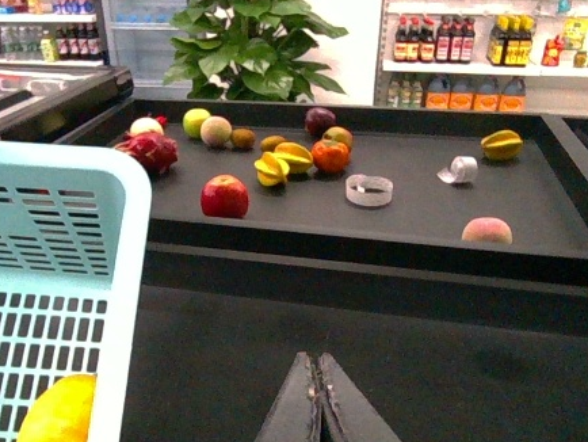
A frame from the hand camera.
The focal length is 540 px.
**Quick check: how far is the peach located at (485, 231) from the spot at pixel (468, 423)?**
389 millimeters

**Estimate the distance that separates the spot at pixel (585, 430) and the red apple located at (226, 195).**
677 millimeters

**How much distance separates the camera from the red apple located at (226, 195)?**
1028 millimeters

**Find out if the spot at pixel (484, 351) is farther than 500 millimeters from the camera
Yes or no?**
Yes

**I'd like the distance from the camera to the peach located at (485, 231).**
927 millimeters

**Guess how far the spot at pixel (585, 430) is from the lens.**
623 millimeters

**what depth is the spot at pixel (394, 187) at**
1186 millimeters

